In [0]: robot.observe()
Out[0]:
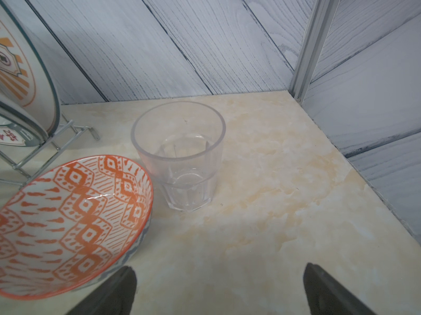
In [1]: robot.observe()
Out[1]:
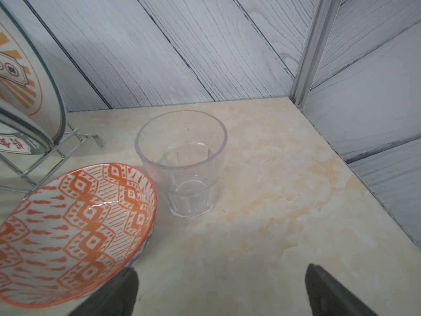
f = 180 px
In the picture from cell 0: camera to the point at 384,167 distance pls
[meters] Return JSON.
{"value_m": 0.255}
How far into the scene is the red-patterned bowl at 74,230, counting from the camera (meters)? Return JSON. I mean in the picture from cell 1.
{"value_m": 0.182}
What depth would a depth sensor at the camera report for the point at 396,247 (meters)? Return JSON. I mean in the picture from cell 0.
{"value_m": 0.168}
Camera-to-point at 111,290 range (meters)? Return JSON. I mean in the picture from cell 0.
{"value_m": 0.073}
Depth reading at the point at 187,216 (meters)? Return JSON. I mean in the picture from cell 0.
{"value_m": 0.196}
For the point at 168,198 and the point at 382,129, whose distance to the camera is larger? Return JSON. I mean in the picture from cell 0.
{"value": "point at 382,129"}
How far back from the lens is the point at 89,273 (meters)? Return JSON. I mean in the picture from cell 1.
{"value_m": 0.158}
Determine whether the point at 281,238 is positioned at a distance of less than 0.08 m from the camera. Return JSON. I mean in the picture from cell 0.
{"value": false}
